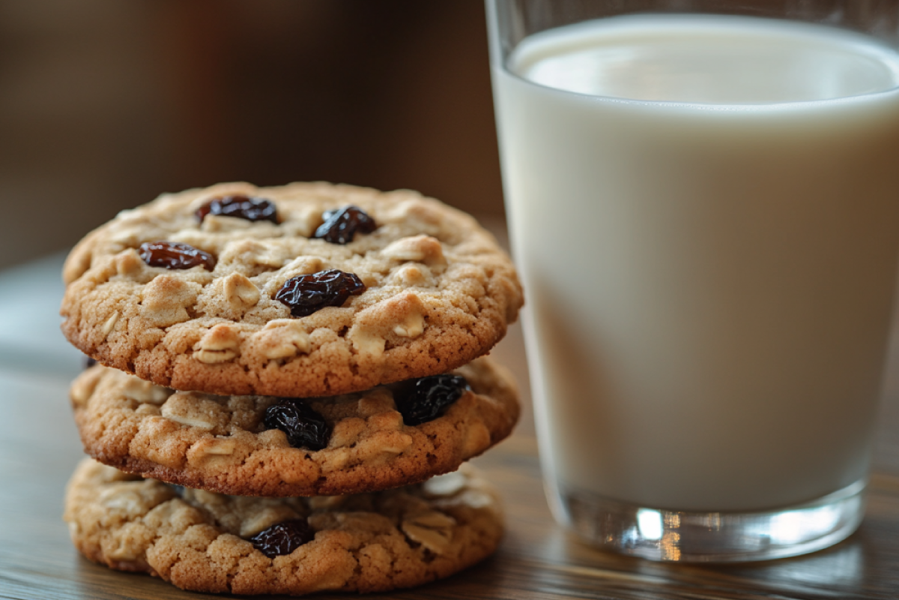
**Question:** what is distance of the glass base at [713, 526] to the camera
In inches, please. Roughly is fine. Use a full sentence.
**Answer:** The camera sees the glass base at [713, 526] at a depth of 11 inches.

**Question:** Would you say the dark raisin at [318, 291] lies more than 24 inches from where the camera is?
**Answer:** no

**Question:** Less than 7 inches between the lens and the oatmeal cookie at [288, 291]?
**Answer:** no

**Question:** Estimate how far from the lens the middle cookie at [289, 451] is. In inches, please. Roughly is fine. Use a full sentence.
**Answer:** The middle cookie at [289, 451] is at a depth of 10 inches.

**Question:** Give me the depth of the spot at [608, 388]. In inches, please. Roughly is fine. Use a full sentence.
**Answer:** The estimated depth of the spot at [608, 388] from the camera is 11 inches.

**Question:** How far is the spot at [730, 65] from me, looking through this camera? In inches, please. Roughly is fine. Use a full sentence.
**Answer:** From the viewpoint of this photo, the spot at [730, 65] is 11 inches away.

**Question:** How far is the spot at [252, 406] from where the picture was taken? In inches, please. Roughly is fine. Use a full sentence.
**Answer:** By my estimate, the spot at [252, 406] is 10 inches from the camera.

**Question:** Length of the straight line joining the glass base at [713, 526] and the oatmeal cookie at [288, 291]? In inches, please. Roughly is fine. Use a full sentence.
**Answer:** As the crow flies, the glass base at [713, 526] to the oatmeal cookie at [288, 291] is 4 inches.

